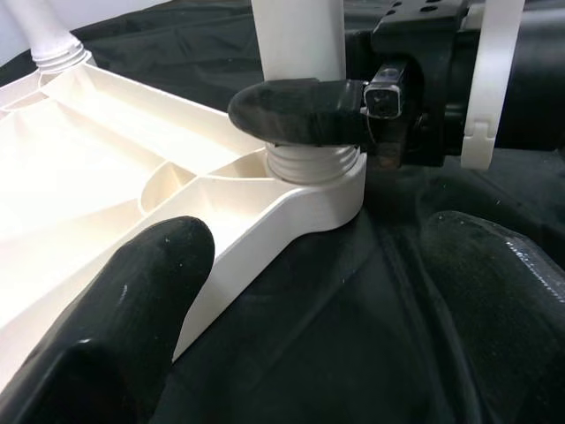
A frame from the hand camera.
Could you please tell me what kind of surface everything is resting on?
The surface is covered with a dark, slightly wrinkled sheet.
Need depth of the surface at (370, 329) from the camera. (Unit: mm) Answer in a sentence.
I'd estimate 154 millimeters.
Distance of the surface at (102, 155) relative to the spot at pixel (334, 202) in mm? Tell me briefly.
Around 186 millimeters.
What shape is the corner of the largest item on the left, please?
Rounded
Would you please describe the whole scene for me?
A cream-coloured plastic piece with raised ribs lies on a dark, wrinkled covering, with white posts standing up from two of its corners. Black gripper fingers reach in from the lower edges, and another black gripper or similar device is at the nearer post. A white strap, which looks like a cable tie, is wrapped around the black equipment at the upper right.
